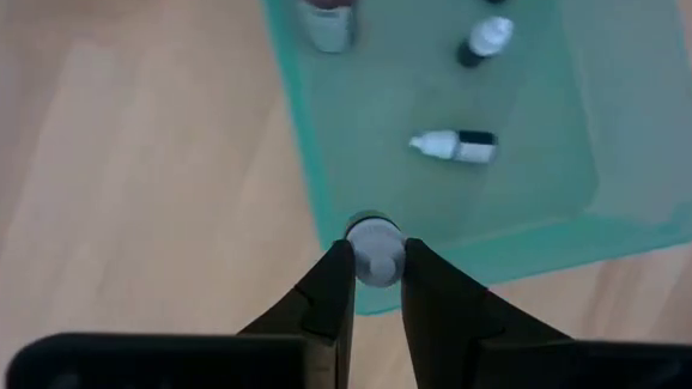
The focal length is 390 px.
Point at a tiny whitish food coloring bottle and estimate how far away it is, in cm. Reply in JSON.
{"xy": [487, 40], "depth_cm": 20.4}
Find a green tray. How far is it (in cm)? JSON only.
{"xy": [588, 194], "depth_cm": 24.8}
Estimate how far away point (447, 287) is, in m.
0.075
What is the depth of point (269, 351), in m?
0.034
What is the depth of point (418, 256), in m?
0.090
